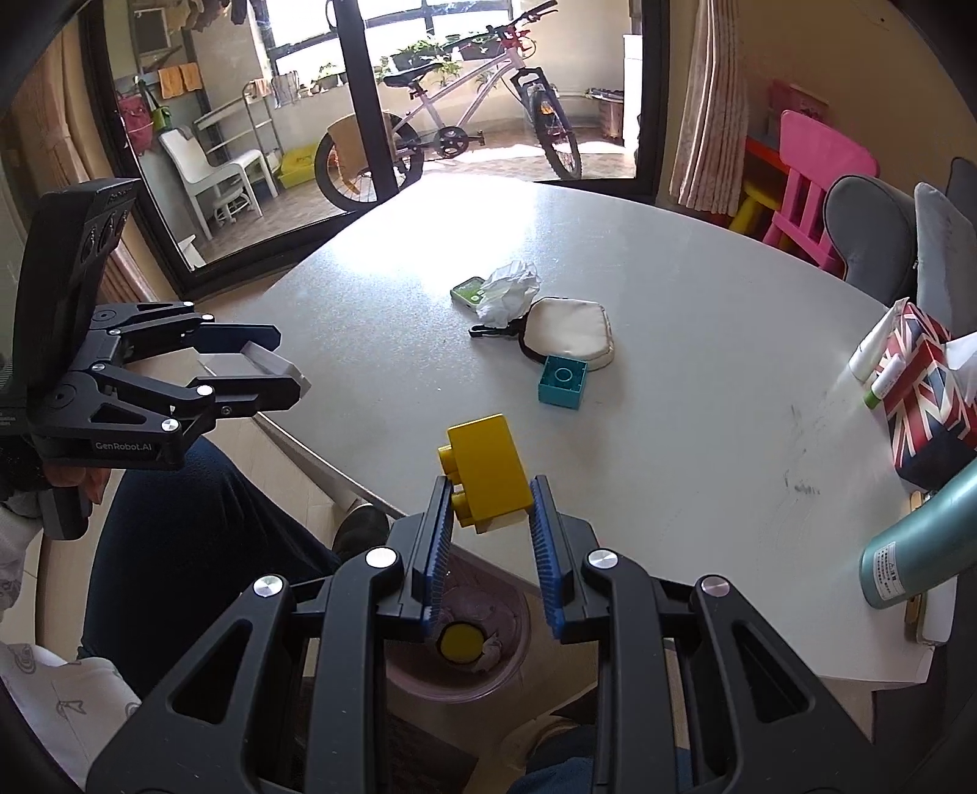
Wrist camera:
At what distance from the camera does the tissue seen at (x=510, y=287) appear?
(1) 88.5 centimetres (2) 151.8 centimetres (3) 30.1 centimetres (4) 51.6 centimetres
(3)

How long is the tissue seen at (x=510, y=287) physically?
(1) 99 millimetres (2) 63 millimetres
(2)

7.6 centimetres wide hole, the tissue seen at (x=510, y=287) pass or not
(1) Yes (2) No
(1)

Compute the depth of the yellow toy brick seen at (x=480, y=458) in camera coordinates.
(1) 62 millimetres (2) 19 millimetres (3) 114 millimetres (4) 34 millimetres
(3)

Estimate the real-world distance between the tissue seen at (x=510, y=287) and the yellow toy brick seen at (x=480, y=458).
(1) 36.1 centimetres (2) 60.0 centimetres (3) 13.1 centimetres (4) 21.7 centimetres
(4)

